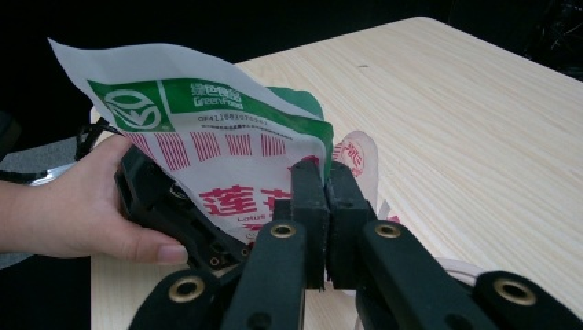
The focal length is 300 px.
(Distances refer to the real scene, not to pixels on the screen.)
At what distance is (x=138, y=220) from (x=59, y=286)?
225 millimetres

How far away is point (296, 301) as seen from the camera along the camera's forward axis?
0.169 feet

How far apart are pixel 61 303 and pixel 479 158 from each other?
0.455 m

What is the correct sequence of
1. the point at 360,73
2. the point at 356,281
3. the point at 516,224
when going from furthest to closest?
the point at 360,73
the point at 516,224
the point at 356,281

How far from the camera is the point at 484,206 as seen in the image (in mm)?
264

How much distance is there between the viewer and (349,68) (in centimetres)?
44.5

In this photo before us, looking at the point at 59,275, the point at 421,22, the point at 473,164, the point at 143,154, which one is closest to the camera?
the point at 143,154

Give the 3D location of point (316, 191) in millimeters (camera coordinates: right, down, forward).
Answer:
(7, 8, 85)

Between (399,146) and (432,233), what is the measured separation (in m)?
0.107

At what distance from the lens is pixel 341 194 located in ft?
0.282

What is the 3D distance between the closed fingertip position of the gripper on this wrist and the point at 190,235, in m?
0.105

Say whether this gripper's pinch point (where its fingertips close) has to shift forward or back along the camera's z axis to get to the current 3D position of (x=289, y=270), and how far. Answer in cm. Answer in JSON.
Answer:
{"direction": "back", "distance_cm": 5.3}

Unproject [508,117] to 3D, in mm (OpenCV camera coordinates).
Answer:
(255, -55, 348)

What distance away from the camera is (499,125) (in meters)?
0.338

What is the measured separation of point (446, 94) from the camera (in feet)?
1.267

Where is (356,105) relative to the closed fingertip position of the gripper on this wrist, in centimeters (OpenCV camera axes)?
(7.4, -8.2, 26.6)

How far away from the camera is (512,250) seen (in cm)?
23.4

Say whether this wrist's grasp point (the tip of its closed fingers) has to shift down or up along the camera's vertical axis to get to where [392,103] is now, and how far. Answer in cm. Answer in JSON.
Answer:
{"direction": "up", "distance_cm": 8.4}

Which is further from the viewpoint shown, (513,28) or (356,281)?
(513,28)

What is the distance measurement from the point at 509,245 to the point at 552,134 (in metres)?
0.172

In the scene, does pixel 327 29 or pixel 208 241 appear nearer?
pixel 208 241

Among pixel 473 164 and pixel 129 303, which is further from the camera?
pixel 473 164

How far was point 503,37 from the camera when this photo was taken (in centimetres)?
127.0

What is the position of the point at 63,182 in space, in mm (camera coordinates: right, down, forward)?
(-149, 11, 194)

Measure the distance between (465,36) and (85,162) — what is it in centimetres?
57.1

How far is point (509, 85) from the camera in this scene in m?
0.393

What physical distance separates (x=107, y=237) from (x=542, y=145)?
40.5 cm
